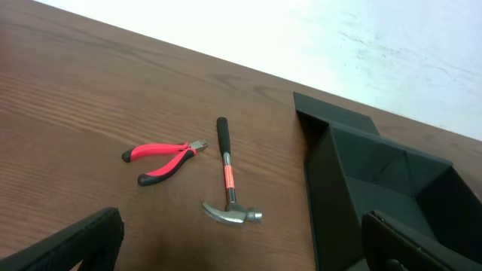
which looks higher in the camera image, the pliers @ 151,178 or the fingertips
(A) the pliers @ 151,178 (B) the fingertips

(A) the pliers @ 151,178

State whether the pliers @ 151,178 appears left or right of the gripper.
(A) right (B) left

(B) left

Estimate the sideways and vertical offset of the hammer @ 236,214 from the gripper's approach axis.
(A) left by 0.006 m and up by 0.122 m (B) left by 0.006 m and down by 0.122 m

(B) left by 0.006 m and down by 0.122 m

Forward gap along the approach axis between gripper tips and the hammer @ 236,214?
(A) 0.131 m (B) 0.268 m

(A) 0.131 m

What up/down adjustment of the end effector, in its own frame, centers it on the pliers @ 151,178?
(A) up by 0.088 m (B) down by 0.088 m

(B) down by 0.088 m

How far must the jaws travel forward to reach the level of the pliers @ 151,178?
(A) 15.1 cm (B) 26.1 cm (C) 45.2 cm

(A) 15.1 cm

